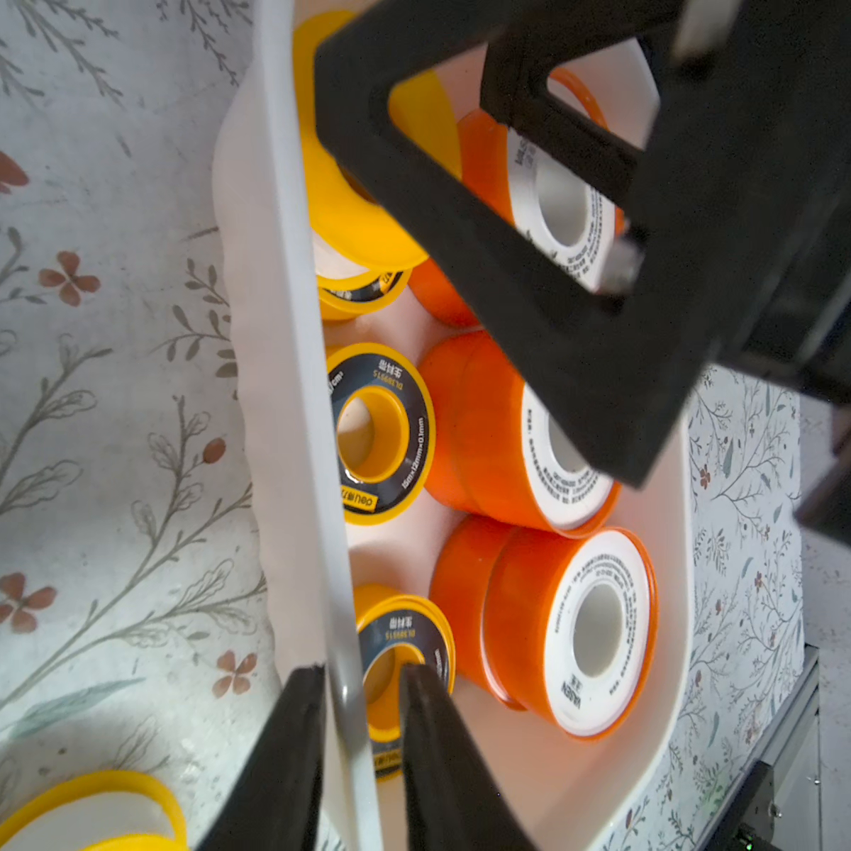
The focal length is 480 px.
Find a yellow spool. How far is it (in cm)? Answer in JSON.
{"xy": [401, 622], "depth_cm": 15.4}
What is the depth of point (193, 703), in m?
0.135
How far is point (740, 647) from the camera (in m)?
0.429
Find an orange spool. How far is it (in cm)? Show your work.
Location: (510, 471)
Opposite edges: (420, 368), (564, 535)
Apparent size = √((564 - 420)² + (535 - 368)²) = 221 px
Physical size ≈ 7.1 cm
Depth = focal length × physical size / apparent size = 480 × 7.1 / 221 = 15.4 cm
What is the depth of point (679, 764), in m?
0.348
